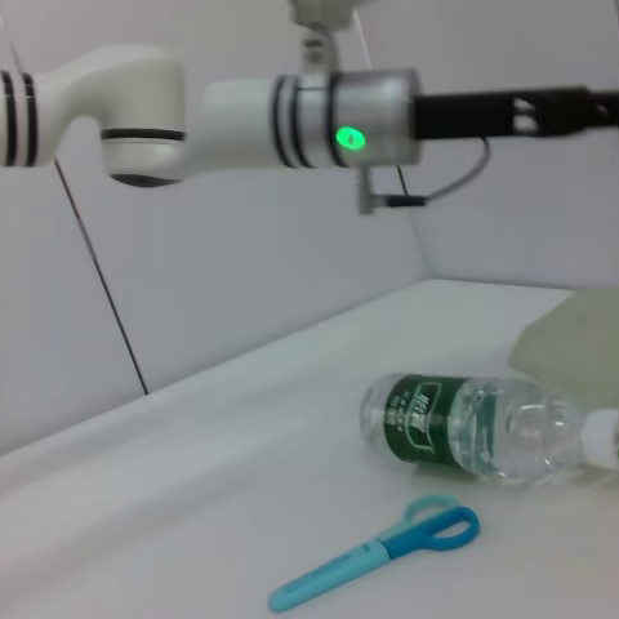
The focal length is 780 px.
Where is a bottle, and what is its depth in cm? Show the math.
Pixel: (503, 428)
Edges: (493, 476), (504, 380)
Apparent size = √((504 − 493)² + (476 − 380)²) = 97 px
True size ≈ 5.8 cm
Distance = focal length × true size ÷ apparent size = 780 × 5.8 ÷ 97 = 46.6 cm
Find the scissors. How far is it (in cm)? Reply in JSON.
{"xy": [409, 535], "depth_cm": 44.1}
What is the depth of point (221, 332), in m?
0.964
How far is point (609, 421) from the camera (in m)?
0.423
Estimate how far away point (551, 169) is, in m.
0.777
